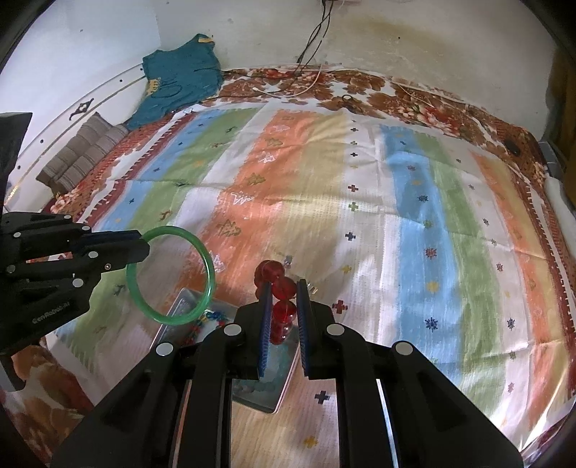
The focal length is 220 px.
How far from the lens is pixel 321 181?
1.327 ft

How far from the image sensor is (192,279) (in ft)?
0.956

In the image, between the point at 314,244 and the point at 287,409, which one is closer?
the point at 287,409

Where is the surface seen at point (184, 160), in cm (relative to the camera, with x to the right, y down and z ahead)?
(-25.0, -18.1, 47.2)

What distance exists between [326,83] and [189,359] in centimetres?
93.8

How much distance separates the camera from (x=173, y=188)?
404 millimetres

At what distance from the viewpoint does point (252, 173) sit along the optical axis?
43.2 cm

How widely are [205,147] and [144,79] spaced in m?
0.822

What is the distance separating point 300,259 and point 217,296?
0.417ft

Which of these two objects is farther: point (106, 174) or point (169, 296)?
point (106, 174)

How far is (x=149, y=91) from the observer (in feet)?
2.287

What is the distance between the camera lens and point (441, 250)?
305mm

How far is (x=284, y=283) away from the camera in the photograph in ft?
0.428

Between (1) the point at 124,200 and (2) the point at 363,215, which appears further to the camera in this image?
(1) the point at 124,200

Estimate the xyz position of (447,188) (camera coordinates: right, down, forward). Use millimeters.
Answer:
(360, -106, 396)

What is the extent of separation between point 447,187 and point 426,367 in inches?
19.42

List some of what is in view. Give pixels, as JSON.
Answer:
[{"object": "red bead bracelet", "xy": [284, 288]}, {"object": "bangle", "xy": [207, 268]}]

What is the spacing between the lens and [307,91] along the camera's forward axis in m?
0.687
